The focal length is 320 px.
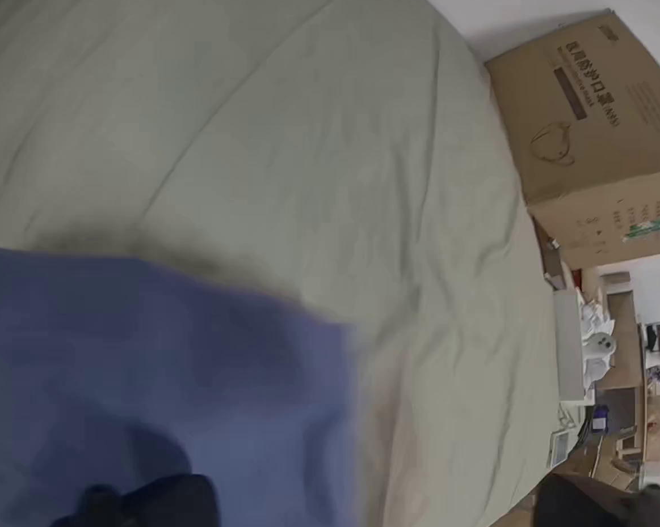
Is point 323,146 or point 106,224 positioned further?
point 323,146

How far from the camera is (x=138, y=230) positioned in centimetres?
15.6

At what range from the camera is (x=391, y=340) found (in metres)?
0.25

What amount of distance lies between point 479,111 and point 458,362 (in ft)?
1.85

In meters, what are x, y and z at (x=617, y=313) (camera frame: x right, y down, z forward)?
(1.452, 0.174, 1.191)

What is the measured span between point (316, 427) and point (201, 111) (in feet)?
0.71

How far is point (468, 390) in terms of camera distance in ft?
1.01

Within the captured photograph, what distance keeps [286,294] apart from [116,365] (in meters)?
0.11

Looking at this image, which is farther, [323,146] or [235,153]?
[323,146]

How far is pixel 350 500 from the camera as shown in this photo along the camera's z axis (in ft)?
0.58

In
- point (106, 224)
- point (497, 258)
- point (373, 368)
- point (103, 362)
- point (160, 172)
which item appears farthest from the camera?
point (497, 258)

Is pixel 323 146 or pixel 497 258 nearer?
pixel 323 146

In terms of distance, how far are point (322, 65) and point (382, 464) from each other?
36.5cm

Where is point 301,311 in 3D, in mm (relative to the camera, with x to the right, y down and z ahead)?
(-18, 29, 197)

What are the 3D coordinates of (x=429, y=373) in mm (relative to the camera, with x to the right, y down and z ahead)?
(90, 98, 270)

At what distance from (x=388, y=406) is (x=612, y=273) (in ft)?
9.62

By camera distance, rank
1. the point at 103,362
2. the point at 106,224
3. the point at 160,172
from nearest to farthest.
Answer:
the point at 103,362 < the point at 106,224 < the point at 160,172

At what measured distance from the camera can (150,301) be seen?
0.440 feet

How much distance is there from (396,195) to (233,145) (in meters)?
0.16

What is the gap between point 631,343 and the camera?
111.6cm

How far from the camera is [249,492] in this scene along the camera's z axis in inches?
5.59

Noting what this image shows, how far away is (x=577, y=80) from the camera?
2.018 ft

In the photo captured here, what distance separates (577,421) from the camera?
0.62 meters
